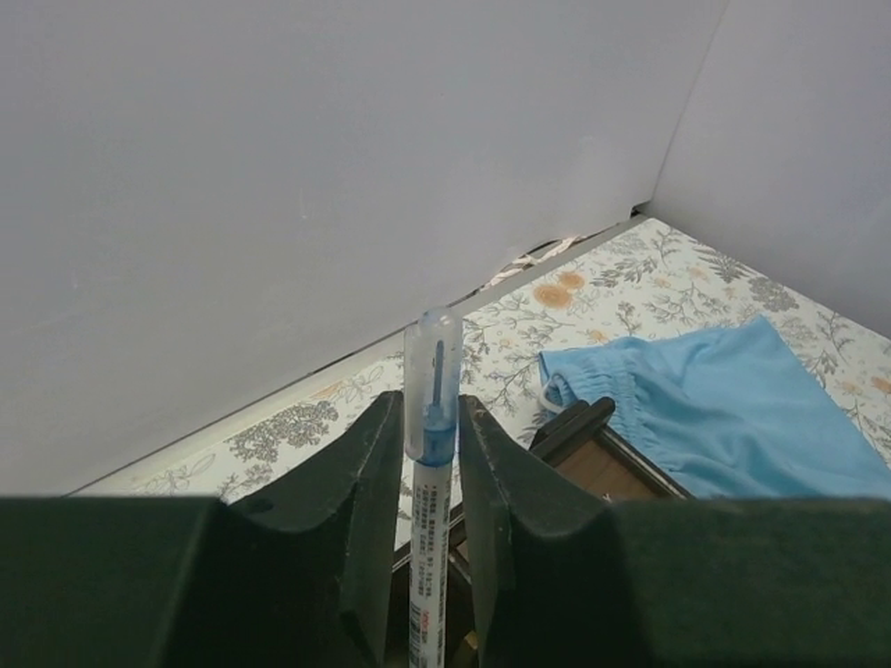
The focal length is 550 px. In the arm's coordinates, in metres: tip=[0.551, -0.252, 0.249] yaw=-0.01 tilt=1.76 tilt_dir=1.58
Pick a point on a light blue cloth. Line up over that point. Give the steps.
Light blue cloth: at (719, 404)
Going straight down, the gripper lands at: (429, 405)
Error right in the image ~ 0.252 m
Error up in the image ~ 0.206 m
Image right, in the arm's axes = (cos(yaw), sin(yaw)) = (cos(-0.01), sin(-0.01)) = (1.000, -0.010)
Image up, in the arm's axes = (-sin(yaw), cos(yaw)) = (0.010, 1.000)
Move = error right * image right + error up * image up = 0.252 * (1.000, -0.010) + 0.206 * (0.010, 1.000) = (0.254, 0.203) m
Target = tip + move = (0.551, -0.252) + (0.254, 0.203) = (0.805, -0.049) m
Length of the move = sqrt(0.254**2 + 0.203**2) = 0.325 m
Lined up before moving (within 0.02 m)? 0.325 >= 0.02, so no
